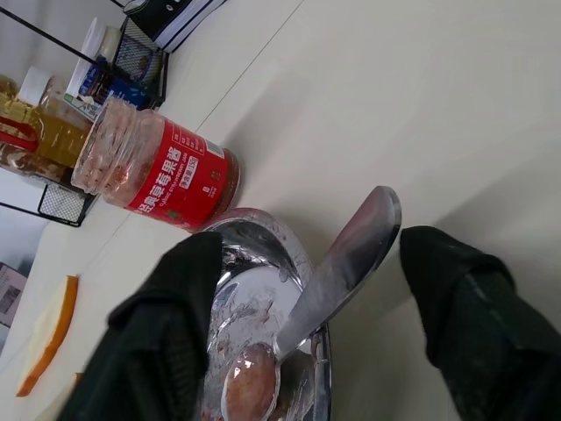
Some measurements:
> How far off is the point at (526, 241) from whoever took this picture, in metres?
0.086
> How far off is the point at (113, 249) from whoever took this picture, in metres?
0.372
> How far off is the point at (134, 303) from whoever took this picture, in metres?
0.070
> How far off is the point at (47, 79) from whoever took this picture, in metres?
0.476
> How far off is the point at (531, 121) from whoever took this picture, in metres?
0.096
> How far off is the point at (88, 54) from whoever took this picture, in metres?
0.467
